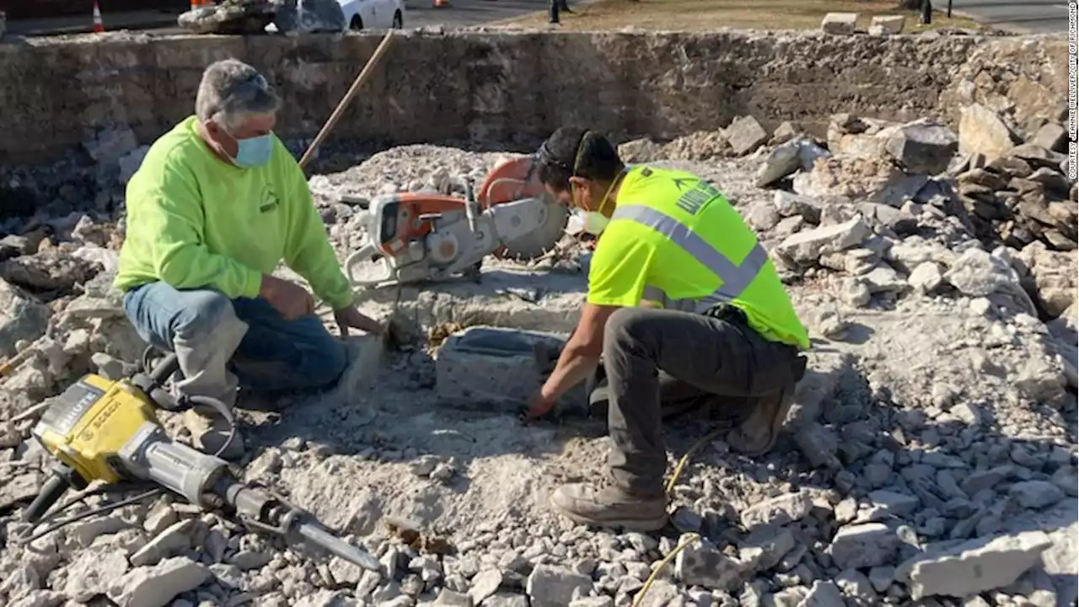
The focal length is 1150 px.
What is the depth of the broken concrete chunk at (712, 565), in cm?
353.7
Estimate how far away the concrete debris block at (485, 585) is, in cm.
353.9
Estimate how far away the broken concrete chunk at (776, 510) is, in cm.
377.0
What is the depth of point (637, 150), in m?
9.44
